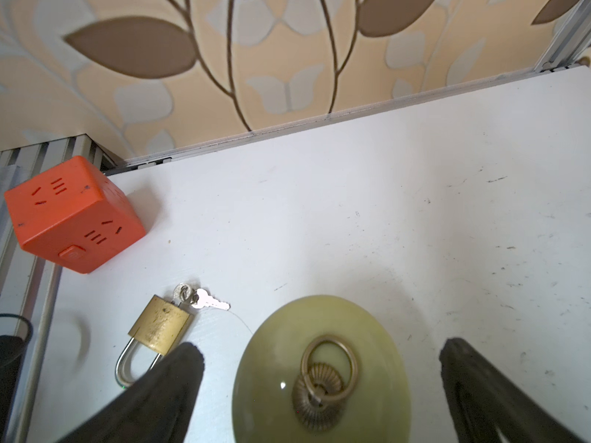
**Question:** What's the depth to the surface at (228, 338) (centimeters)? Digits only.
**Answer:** 20.1

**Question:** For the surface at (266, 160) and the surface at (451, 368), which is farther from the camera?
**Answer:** surface at (266, 160)

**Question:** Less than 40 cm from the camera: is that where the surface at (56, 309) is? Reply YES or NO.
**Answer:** YES.

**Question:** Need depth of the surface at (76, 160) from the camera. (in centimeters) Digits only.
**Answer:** 22.0

